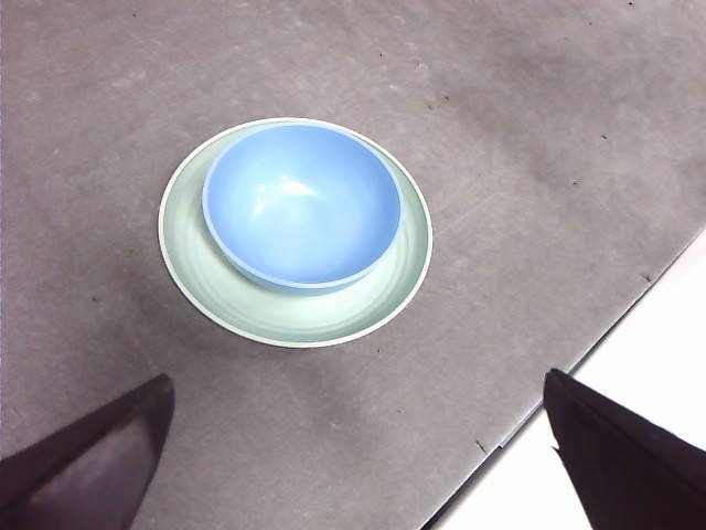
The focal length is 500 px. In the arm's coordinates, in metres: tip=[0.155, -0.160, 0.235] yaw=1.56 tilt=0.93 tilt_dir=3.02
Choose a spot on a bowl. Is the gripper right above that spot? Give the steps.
Bowl: at (302, 207)
Going straight down, the gripper lands at: (314, 506)
Error right in the image ≈ -0.021 m
Error up in the image ≈ 0.211 m
Image right, in the arm's axes = (cos(yaw), sin(yaw)) = (cos(1.56), sin(1.56)) = (0.011, 1.000)
Image up, in the arm's axes = (-sin(yaw), cos(yaw)) = (-1.000, 0.011)
Move = error right · image right + error up · image up = -0.021 · (0.011, 1.000) + 0.211 · (-1.000, 0.011) = (-0.211, -0.019) m
New position = tip + move = (0.155, -0.160) + (-0.211, -0.019) = (-0.056, -0.179) m
Distance to move = √((-0.211)² + (-0.019)²) = 0.212 m
Lined up (within 0.02 m)? 0.212 ≥ 0.02, so no
